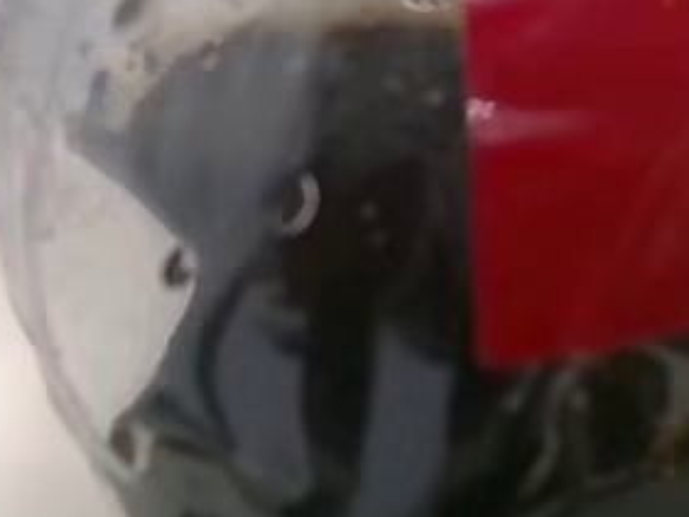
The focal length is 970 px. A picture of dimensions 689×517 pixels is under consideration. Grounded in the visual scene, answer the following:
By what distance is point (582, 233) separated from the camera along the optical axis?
0.309ft

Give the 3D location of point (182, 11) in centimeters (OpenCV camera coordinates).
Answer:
(-2.3, -3.5, 13.6)

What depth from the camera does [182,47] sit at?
12.8 cm

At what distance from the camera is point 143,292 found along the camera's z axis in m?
0.133

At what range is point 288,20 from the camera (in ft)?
0.351

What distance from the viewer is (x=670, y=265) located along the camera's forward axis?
9.8cm

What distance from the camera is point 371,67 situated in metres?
0.099

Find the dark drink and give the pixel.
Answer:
(386,452)

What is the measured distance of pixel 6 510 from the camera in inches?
7.69

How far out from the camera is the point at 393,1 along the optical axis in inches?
3.95
